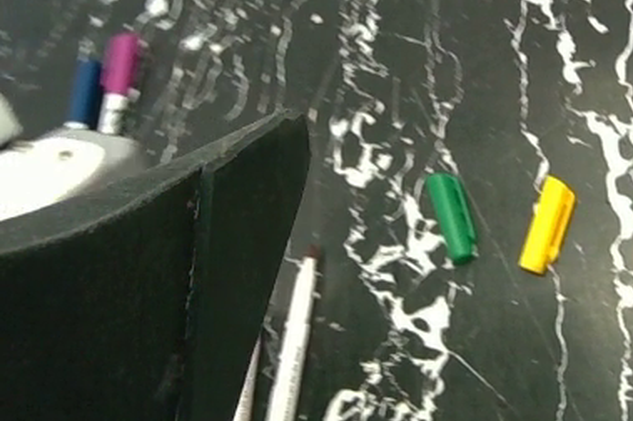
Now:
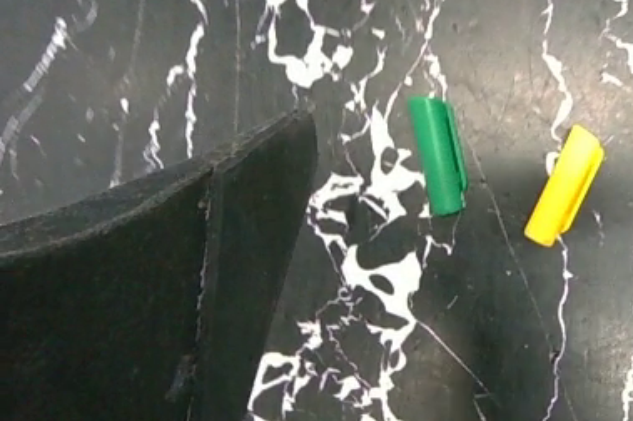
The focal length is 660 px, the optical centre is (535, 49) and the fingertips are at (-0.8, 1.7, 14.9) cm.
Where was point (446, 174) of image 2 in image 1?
[457, 230]
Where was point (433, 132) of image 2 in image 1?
[445, 200]
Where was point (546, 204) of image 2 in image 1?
[532, 239]
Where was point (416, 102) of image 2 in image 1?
[432, 181]
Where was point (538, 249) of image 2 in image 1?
[535, 280]
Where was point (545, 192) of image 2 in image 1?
[531, 231]
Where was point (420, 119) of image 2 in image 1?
[435, 192]
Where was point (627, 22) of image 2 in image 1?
[582, 97]
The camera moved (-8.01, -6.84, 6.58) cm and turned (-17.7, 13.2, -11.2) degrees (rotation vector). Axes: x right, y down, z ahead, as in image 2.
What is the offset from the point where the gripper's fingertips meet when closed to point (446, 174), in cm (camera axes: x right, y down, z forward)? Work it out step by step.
Match in image 1: (457, 230)
Lens distortion: small
With the camera's turn undone = (457, 230) rotated by (17.7, -13.2, 11.2) degrees = (285, -8)
Parallax in y = -8 − 174 = -182 px
Pixels from centre = -8 − 49 = -57 px
Depth = (focal length × move down − pixels from centre × move ahead) ÷ parallax = (660 × (-6.84) − (-57) × 6.58) ÷ (-182) = (-4514.4 − (-375.06)) ÷ (-182) = -4139.34 ÷ (-182) = 22.7 cm
Right of the camera = (x − centre x) × depth ÷ focal length = (446 − 535) × 22.7 ÷ 660 = -3.1 cm
Down from the camera = (y − centre y) × depth ÷ focal length = (174 − 49) × 22.7 ÷ 660 = 4.3 cm
From the fingertips = (right, down, depth) − fingertips = (-3.1, 4.3, 22.7) − (-0.8, 1.7, 14.9) = (-2.3, 2.6, 7.8) cm
Between the fingers? no
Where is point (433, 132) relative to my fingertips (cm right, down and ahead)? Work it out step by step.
Match in image 1: (445, 200)
Lens distortion: small
With the camera's turn undone = (445, 200) rotated by (17.7, -13.2, 11.2) degrees = (276, -40)
Parallax in y = -40 − 132 = -172 px
Pixels from centre = -40 − 49 = -89 px
Depth = (focal length × move down − pixels from centre × move ahead) ÷ parallax = (660 × (-6.84) − (-89) × 6.58) ÷ (-172) = (-4514.4 − (-585.62)) ÷ (-172) = -3928.78 ÷ (-172) = 22.8 cm
Right of the camera = (x − centre x) × depth ÷ focal length = (433 − 535) × 22.8 ÷ 660 = -3.5 cm
Down from the camera = (y − centre y) × depth ÷ focal length = (132 − 49) × 22.8 ÷ 660 = 2.9 cm
From the fingertips = (right, down, depth) − fingertips = (-3.5, 2.9, 22.8) − (-0.8, 1.7, 14.9) = (-2.7, 1.2, 7.9) cm
Between the fingers? no
